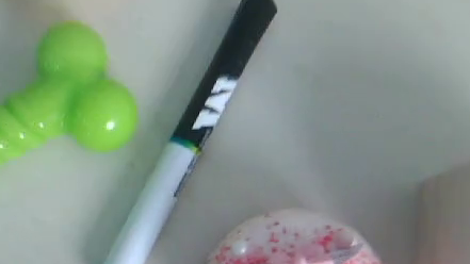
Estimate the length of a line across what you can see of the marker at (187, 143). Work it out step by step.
True size ≈ 1.4 cm
Edge pixels: (172, 136), (201, 151)
Size in pixels = √((201 - 172)² + (151 - 136)²) = 33 px
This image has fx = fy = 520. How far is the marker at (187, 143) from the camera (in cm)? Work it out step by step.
Distance = focal length · true size / size in pixels = 520 · 1.4 / 33 = 22.1 cm
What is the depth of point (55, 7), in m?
0.251
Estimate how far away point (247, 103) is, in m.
0.239
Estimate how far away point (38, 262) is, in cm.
23.5
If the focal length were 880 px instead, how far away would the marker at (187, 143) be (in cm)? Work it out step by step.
Distance = focal length · true size / size in pixels = 880 · 1.4 / 33 = 37.3 cm
